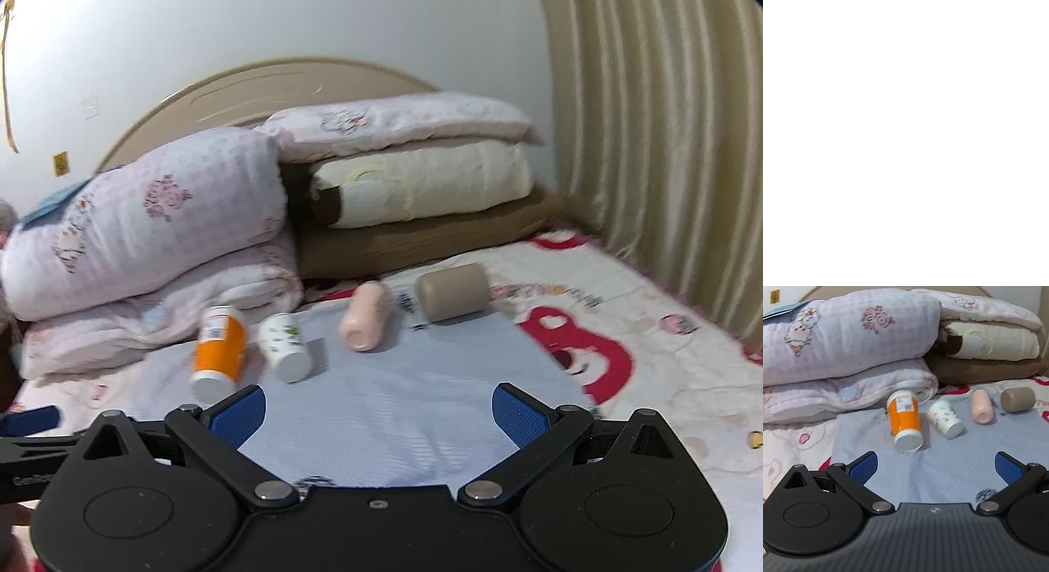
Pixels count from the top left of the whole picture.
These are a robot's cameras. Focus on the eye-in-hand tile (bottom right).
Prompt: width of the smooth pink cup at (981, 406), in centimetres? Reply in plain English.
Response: The smooth pink cup at (981, 406) has a width of 6.1 centimetres.

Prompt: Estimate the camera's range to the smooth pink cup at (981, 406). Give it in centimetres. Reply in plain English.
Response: The smooth pink cup at (981, 406) appears at a camera distance of 49.1 centimetres.

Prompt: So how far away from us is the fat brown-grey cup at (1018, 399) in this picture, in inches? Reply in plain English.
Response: The estimated depth of the fat brown-grey cup at (1018, 399) from the camera is 20.7 inches.

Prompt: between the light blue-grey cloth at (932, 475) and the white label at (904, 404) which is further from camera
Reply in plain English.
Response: Of the two, the light blue-grey cloth at (932, 475) and the white label at (904, 404), the farther is the white label.

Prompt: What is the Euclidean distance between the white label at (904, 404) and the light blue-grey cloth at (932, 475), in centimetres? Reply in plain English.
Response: The direct distance between the white label at (904, 404) and the light blue-grey cloth at (932, 475) works out to 17.4 centimetres.

